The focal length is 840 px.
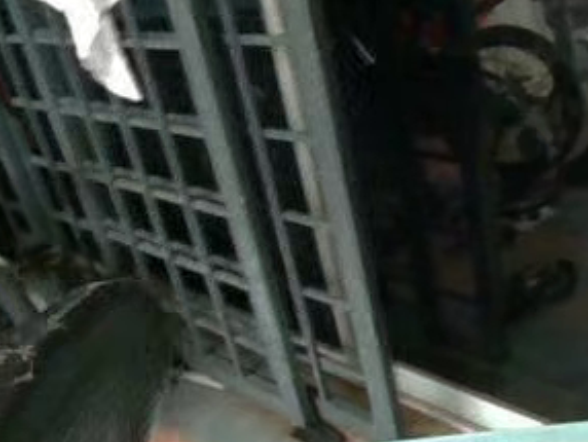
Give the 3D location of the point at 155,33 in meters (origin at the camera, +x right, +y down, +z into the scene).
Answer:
(-0.206, -0.282, 1.319)

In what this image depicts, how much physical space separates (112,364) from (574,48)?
38.69 inches

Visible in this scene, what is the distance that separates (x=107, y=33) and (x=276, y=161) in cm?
34.3

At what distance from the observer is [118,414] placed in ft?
0.28

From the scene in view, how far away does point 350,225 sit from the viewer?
1159 millimetres

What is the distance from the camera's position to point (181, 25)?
1212 millimetres

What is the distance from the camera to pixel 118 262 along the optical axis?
1.81 metres

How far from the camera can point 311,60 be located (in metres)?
1.08

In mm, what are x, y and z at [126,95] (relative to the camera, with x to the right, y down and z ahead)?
(-275, -208, 1453)

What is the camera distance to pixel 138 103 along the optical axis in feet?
4.83

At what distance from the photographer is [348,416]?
4.587ft

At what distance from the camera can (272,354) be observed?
1.44m

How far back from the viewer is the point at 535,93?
1.03m

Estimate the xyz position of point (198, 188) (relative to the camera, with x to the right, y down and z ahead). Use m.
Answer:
(-0.157, -0.054, 1.444)
